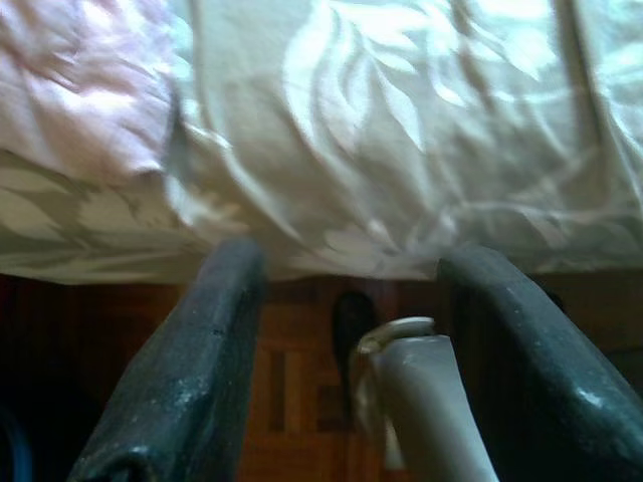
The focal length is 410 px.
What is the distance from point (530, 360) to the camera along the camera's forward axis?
2.41 inches

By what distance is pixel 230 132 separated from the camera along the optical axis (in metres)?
0.232

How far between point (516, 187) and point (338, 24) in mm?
145

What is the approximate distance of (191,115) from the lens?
0.747ft

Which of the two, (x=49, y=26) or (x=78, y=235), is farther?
(x=78, y=235)

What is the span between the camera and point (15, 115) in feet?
0.691

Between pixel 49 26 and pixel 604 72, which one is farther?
pixel 604 72

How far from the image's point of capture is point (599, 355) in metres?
0.061

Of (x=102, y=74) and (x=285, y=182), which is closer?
(x=102, y=74)

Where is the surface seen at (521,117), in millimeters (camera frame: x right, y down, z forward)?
(116, -71, 233)

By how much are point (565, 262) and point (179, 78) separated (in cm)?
29.6

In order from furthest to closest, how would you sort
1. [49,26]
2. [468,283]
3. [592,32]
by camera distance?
[592,32] → [49,26] → [468,283]

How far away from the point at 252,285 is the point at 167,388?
30mm

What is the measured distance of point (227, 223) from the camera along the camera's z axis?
0.262 metres

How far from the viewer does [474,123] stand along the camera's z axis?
0.770 ft

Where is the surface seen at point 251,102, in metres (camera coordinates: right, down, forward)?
(-0.040, -0.078, 0.229)

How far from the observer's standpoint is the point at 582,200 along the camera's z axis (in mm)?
254

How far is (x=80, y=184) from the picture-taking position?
242 mm

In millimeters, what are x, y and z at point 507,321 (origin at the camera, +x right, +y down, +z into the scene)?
(31, 14, 68)

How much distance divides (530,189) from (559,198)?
21 mm

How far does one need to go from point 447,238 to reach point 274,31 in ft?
0.556

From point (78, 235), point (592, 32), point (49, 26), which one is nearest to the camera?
point (49, 26)

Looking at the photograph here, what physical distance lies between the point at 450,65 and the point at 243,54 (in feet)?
0.388
